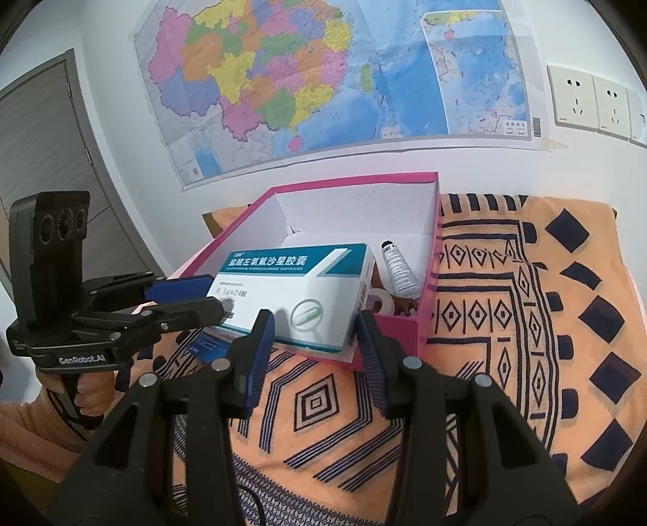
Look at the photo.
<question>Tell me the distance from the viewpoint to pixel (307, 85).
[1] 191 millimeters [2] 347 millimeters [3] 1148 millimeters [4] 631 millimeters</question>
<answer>[2] 347 millimeters</answer>
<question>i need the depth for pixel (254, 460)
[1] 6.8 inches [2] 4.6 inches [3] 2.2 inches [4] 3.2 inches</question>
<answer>[1] 6.8 inches</answer>
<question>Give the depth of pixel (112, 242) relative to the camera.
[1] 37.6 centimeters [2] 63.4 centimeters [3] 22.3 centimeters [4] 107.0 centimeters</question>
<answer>[4] 107.0 centimeters</answer>
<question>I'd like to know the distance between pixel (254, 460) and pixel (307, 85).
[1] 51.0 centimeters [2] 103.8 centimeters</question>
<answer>[1] 51.0 centimeters</answer>
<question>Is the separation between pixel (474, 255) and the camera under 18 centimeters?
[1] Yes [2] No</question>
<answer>[2] No</answer>
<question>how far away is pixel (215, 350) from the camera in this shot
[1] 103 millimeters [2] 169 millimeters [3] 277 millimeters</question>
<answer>[3] 277 millimeters</answer>
